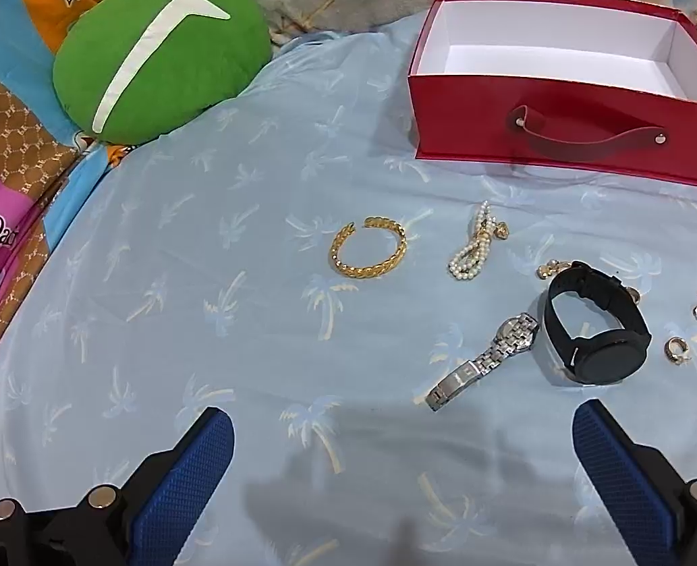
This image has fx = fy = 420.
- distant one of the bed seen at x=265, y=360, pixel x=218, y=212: Pixel x=218, y=212.
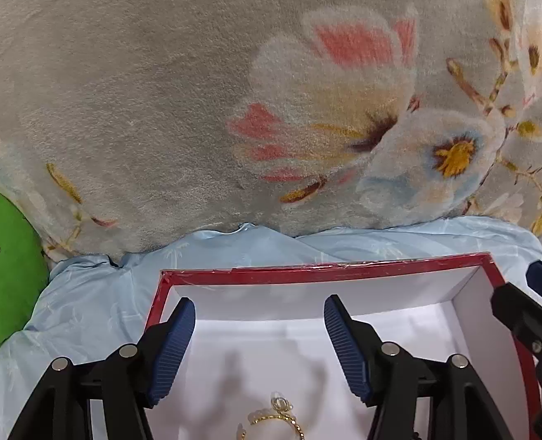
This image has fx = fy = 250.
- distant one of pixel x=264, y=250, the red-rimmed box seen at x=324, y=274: Pixel x=264, y=250.
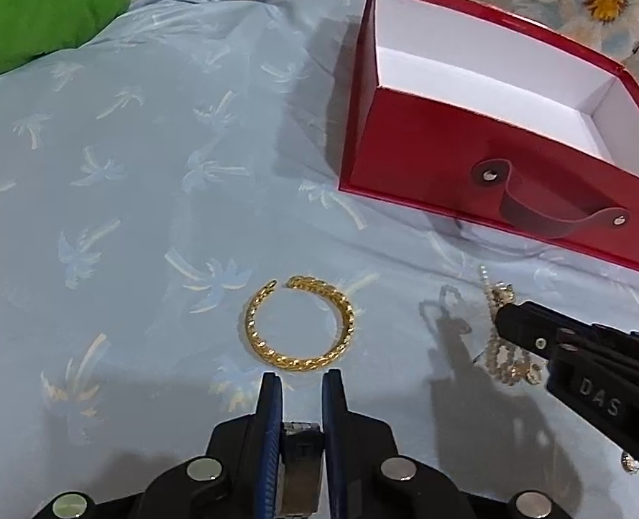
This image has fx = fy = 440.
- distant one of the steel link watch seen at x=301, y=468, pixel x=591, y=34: Pixel x=591, y=34.
